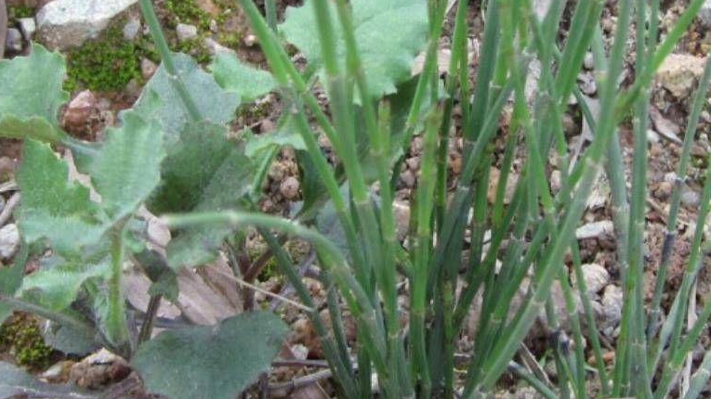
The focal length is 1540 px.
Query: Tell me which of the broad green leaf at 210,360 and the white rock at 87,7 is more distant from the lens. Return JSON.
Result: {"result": "white rock"}
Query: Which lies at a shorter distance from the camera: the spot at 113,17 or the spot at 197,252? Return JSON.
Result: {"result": "spot at 197,252"}
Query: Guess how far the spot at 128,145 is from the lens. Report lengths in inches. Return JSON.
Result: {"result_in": 15}
